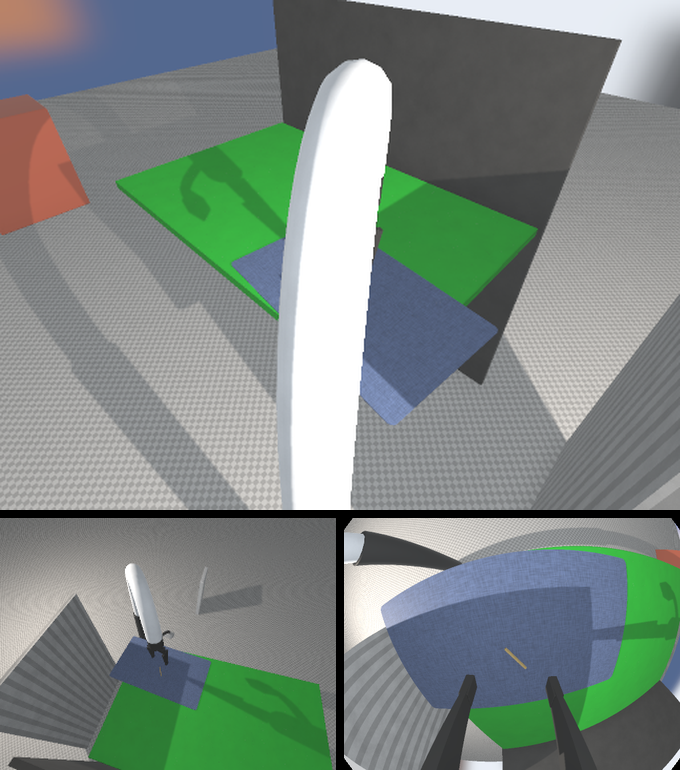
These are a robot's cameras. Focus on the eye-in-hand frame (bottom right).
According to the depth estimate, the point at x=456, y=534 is 61.4 cm from the camera.
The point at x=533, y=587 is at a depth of 17.0 cm.
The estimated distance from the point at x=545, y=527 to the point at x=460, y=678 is 106.1 cm.
